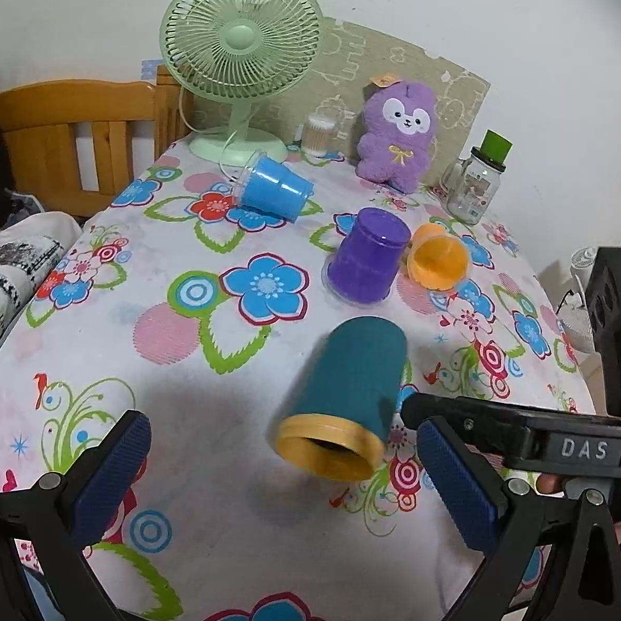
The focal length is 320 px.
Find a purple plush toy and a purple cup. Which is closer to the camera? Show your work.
Purple plush toy: at (399, 115), depth ≈ 45.2 cm
Purple cup: at (361, 271), depth ≈ 28.4 cm
Compare the depths: 28.4 < 45.2
Answer: purple cup
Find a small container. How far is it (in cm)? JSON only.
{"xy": [268, 186], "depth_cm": 34.7}
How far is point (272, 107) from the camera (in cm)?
53.7
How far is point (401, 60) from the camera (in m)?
0.425
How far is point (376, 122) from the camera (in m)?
0.472
